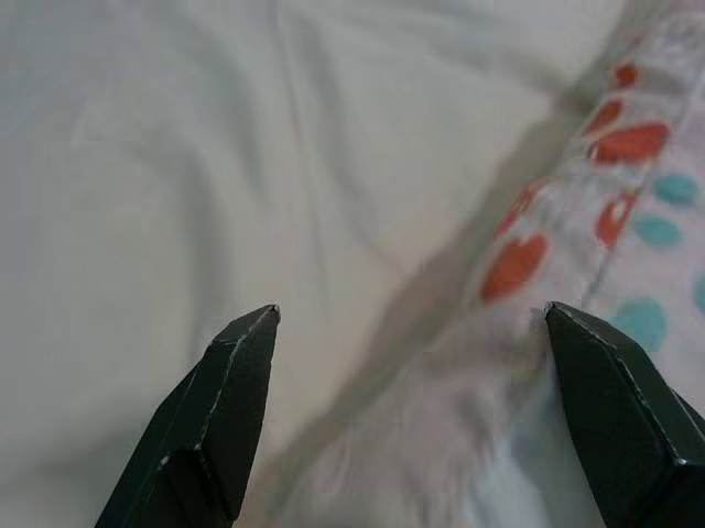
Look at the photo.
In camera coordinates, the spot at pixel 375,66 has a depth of 13.4 in.
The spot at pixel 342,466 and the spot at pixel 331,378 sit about 3.4 in from each other.
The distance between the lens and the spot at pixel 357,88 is 12.8 in.
